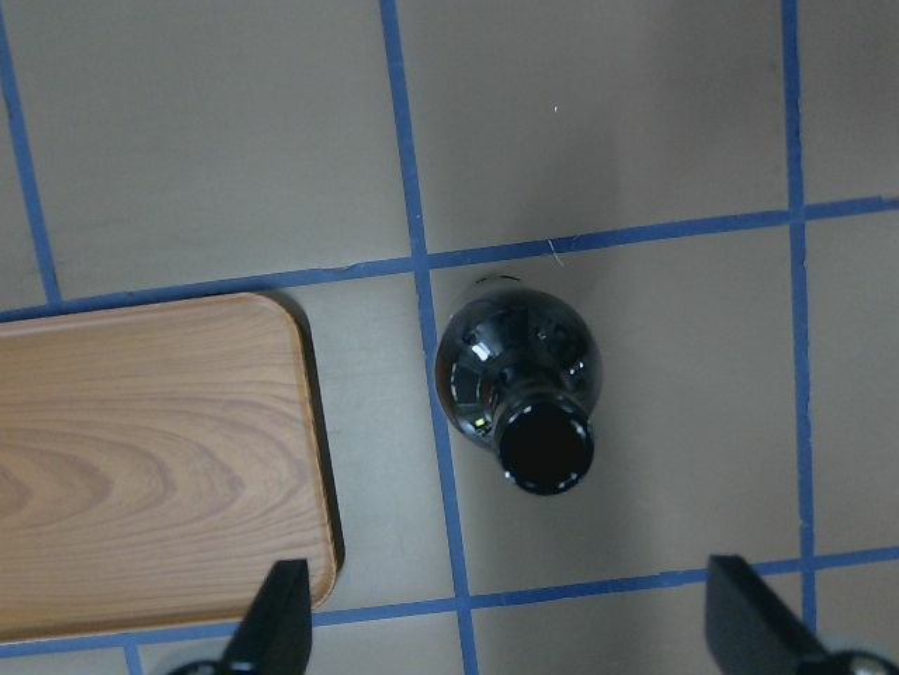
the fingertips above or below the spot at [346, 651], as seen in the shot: above
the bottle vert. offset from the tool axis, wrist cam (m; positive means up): +0.043
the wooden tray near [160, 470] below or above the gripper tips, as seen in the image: above
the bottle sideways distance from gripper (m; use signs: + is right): +0.023
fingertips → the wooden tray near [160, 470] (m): 0.356
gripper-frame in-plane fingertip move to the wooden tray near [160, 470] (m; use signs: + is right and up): -0.212, -0.061
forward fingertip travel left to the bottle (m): 0.098
